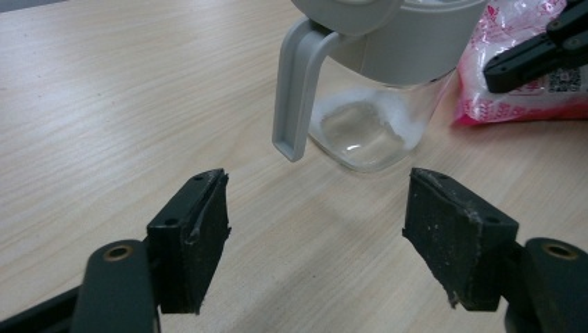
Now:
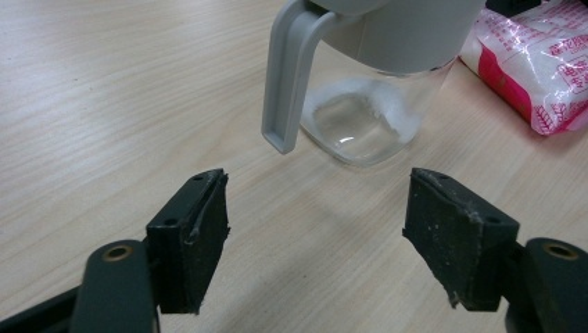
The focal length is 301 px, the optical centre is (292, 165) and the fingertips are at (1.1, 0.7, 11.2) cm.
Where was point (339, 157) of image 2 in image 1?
[346, 164]
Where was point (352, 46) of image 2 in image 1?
[356, 61]
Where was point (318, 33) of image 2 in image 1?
[324, 51]
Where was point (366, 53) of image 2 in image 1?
[369, 67]
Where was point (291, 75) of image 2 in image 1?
[300, 89]
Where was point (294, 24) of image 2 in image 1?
[302, 42]
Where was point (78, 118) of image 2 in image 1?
[102, 130]
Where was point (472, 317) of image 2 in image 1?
[472, 316]
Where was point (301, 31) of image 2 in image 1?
[308, 49]
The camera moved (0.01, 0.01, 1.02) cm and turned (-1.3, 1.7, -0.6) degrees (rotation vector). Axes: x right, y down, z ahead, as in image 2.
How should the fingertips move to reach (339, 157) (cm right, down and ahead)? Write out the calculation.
Same point in image 1: (346, 164)
Lens distortion: small
Without the rotation = (346, 164) rotated by (1.3, -1.7, 0.6) degrees = (337, 158)
Shift in x = 337 - 339 = -2 px, too small to triangulate
Depth: about 18.6 cm
Right of the camera = (x - centre x) * depth / focal length = (339 - 292) * 18.6 / 301 = 2.9 cm
Down from the camera = (y - centre y) * depth / focal length = (157 - 165) * 18.6 / 301 = -0.5 cm
From the fingertips = (right, down, depth) - fingertips = (2.9, -0.5, 18.6) - (1.1, 0.7, 11.2) = (1.8, -1.2, 7.4) cm
Is that point where the fingertips would close? no
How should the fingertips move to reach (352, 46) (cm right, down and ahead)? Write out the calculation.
Same point in image 1: (356, 61)
Lens distortion: small
Without the rotation = (356, 61) rotated by (1.3, -1.7, 0.6) degrees = (348, 55)
Shift in y = 55 - 46 = 9 px, too small to triangulate
Depth: about 13.6 cm
Right of the camera = (x - centre x) * depth / focal length = (352 - 292) * 13.6 / 301 = 2.7 cm
Down from the camera = (y - centre y) * depth / focal length = (46 - 165) * 13.6 / 301 = -5.4 cm
From the fingertips = (right, down, depth) - fingertips = (2.7, -5.4, 13.6) - (1.1, 0.7, 11.2) = (1.6, -6.1, 2.4) cm
Is that point where the fingertips would close? no
